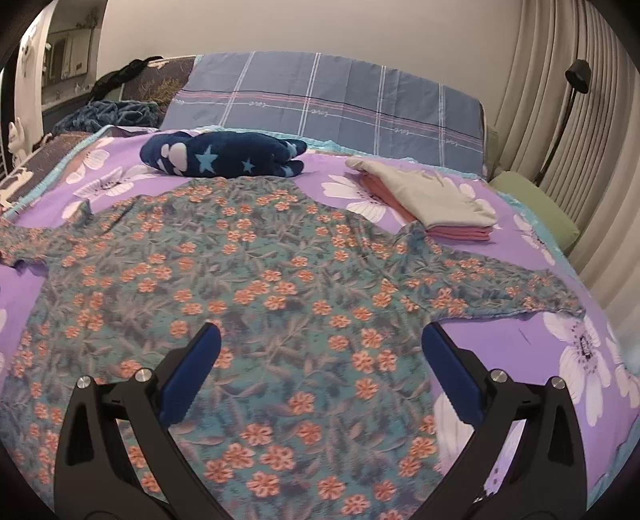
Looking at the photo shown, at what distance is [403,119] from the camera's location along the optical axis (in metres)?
0.93

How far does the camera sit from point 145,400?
49 mm

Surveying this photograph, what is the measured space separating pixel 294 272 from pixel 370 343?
11.1cm

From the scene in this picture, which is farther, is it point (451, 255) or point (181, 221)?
point (451, 255)

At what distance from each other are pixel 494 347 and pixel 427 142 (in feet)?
3.24

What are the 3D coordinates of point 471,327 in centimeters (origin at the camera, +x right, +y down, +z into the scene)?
(16.2, 8.0, 22.1)

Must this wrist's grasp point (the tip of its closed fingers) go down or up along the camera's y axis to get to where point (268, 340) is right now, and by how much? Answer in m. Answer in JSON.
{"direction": "down", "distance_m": 0.036}

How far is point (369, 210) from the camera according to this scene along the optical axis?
0.38 metres

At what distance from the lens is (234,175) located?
40.0 centimetres

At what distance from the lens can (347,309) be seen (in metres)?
0.23

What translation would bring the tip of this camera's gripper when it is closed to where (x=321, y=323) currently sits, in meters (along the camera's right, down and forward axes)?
(-0.001, 0.026, 0.085)

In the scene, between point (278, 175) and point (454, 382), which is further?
point (278, 175)

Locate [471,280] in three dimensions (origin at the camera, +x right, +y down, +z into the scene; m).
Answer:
(0.195, 0.034, 0.274)

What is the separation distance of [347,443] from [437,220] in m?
0.31

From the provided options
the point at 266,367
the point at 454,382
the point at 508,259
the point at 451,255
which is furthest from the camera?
the point at 508,259

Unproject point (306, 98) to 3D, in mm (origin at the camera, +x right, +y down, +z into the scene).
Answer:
(-61, -633, 858)

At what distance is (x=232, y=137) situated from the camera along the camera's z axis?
0.39 metres

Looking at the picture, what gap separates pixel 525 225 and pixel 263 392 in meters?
0.84

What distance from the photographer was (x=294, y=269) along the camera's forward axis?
0.880 feet

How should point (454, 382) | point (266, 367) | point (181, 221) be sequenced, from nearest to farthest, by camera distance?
point (454, 382) < point (266, 367) < point (181, 221)

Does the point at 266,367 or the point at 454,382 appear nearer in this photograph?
the point at 454,382

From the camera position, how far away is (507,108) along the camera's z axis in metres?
0.99

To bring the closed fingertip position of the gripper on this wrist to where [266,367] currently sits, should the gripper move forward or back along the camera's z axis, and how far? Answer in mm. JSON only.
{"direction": "forward", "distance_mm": 44}

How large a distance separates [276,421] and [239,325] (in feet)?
0.29

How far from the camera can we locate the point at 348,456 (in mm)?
129

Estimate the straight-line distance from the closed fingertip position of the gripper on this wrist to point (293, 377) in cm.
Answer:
7.5

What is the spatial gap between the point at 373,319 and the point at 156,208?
320 millimetres
